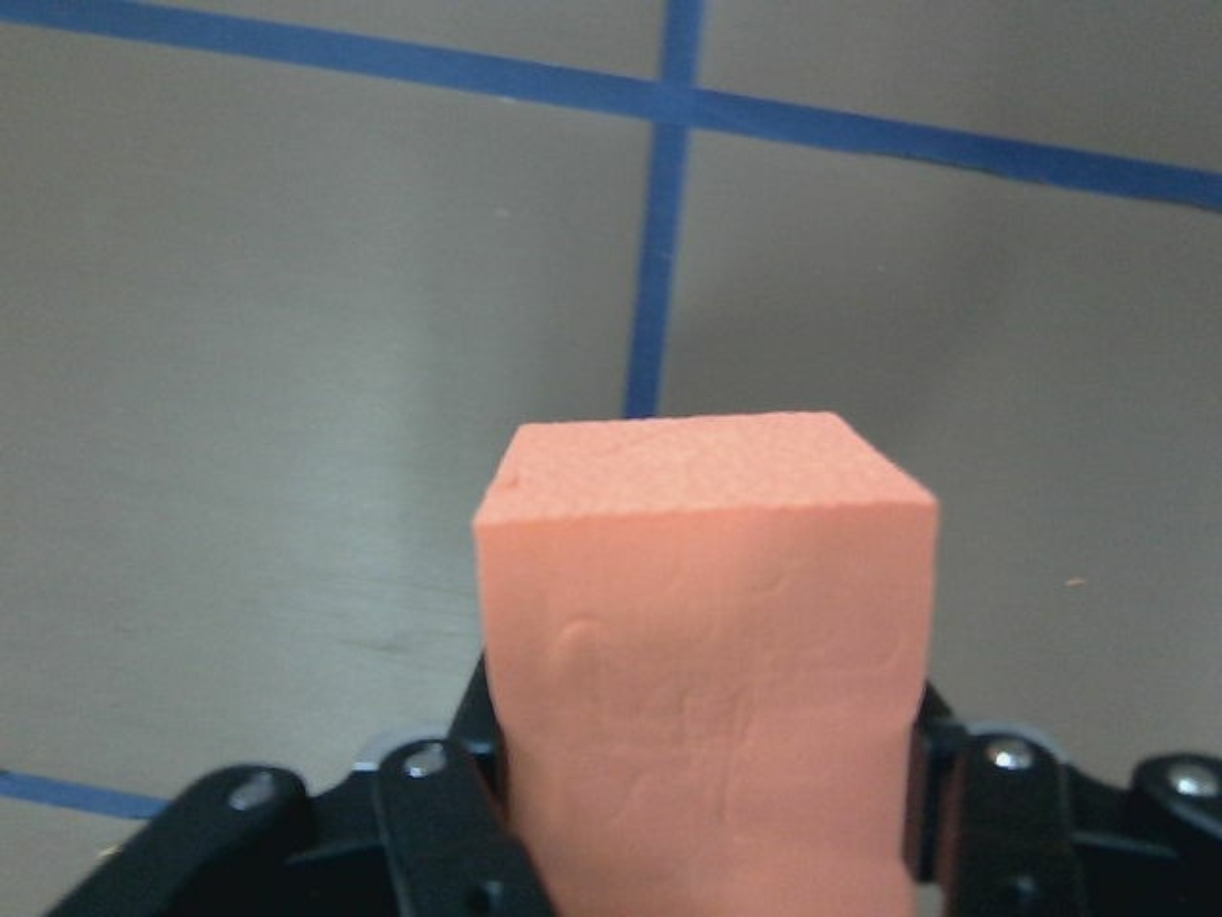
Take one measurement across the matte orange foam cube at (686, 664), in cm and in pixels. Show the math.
True span ≈ 5.9 cm
Edges: (489, 664), (925, 664)
Span in pixels = 925 − 489 = 436 px
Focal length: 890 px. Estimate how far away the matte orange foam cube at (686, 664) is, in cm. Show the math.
Depth = focal length × true span / span in pixels = 890 × 5.9 / 436 = 12.0 cm
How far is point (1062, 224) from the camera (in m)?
0.236
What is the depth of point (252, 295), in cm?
25.0
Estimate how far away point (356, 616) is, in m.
0.267
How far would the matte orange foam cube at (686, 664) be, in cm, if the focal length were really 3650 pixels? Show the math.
Depth = focal length × true span / span in pixels = 3650 × 5.9 / 436 = 49.4 cm
